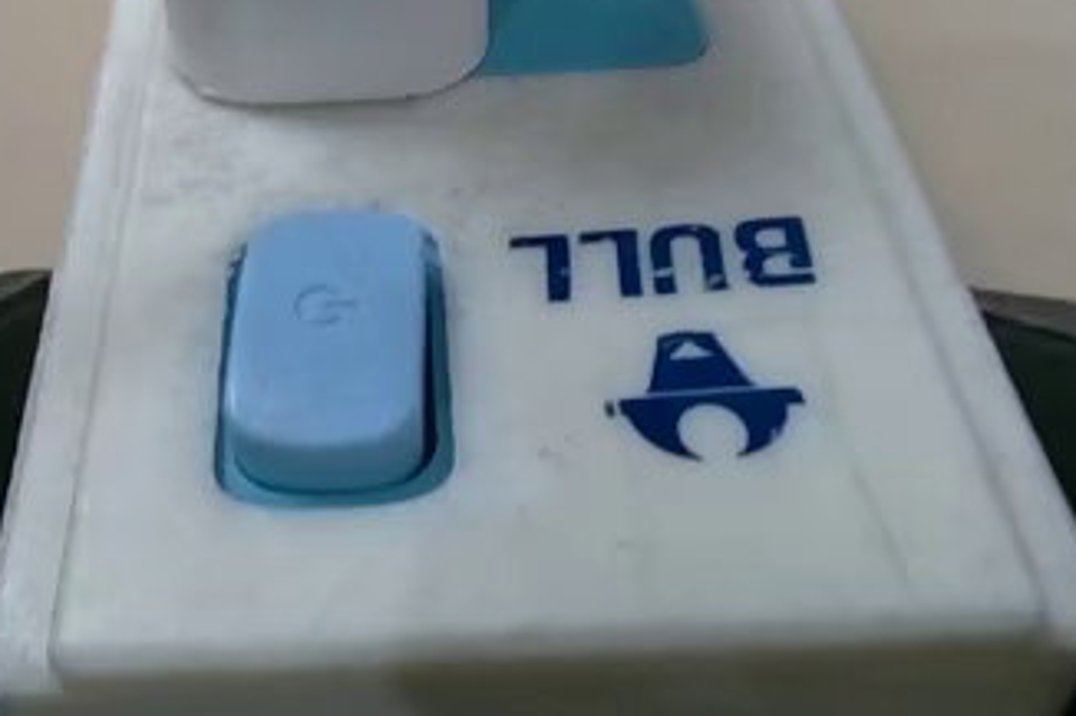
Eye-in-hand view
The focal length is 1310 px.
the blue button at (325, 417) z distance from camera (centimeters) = 7
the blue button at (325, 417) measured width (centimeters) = 1
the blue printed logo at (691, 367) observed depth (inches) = 3
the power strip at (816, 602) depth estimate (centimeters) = 6
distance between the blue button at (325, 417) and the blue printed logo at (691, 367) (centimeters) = 2
